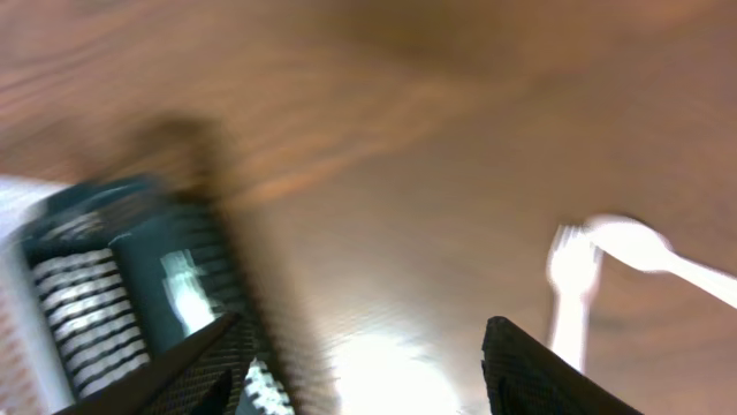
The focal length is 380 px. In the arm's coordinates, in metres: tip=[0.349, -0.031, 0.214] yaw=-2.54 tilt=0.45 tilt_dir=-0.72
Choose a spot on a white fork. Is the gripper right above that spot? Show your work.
White fork: at (574, 257)
Where the gripper would land: (397, 250)
Offset right in the image ≈ 0.142 m
Offset up in the image ≈ -0.003 m
Image right, in the arm's axes = (cos(yaw), sin(yaw)) = (cos(-2.54), sin(-2.54)) = (-0.824, -0.566)
Image up, in the arm's axes = (-sin(yaw), cos(yaw)) = (0.566, -0.824)
Move = offset right × image right + offset up × image up = 0.142 × (-0.824, -0.566) + (-0.003) × (0.566, -0.824) = (-0.119, -0.078) m
Target = tip + move = (0.349, -0.031) + (-0.119, -0.078) = (0.230, -0.109) m
Length of the move = √((-0.119)² + (-0.078)²) = 0.142 m
Lined up (within 0.02 m)? 0.142 ≥ 0.02, so no
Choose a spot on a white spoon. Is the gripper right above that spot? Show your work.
White spoon: at (620, 235)
Where the gripper would land: (397, 250)
Offset right in the image ≈ 0.176 m
Offset up in the image ≈ 0.015 m
Image right, in the arm's axes = (cos(yaw), sin(yaw)) = (cos(-2.54), sin(-2.54)) = (-0.824, -0.566)
Image up, in the arm's axes = (-sin(yaw), cos(yaw)) = (0.566, -0.824)
Move = offset right × image right + offset up × image up = 0.176 × (-0.824, -0.566) + 0.015 × (0.566, -0.824) = (-0.137, -0.112) m
Target = tip + move = (0.349, -0.031) + (-0.137, -0.112) = (0.212, -0.143) m
Length of the move = √((-0.137)² + (-0.112)²) = 0.177 m
Lined up (within 0.02 m)? 0.177 ≥ 0.02, so no
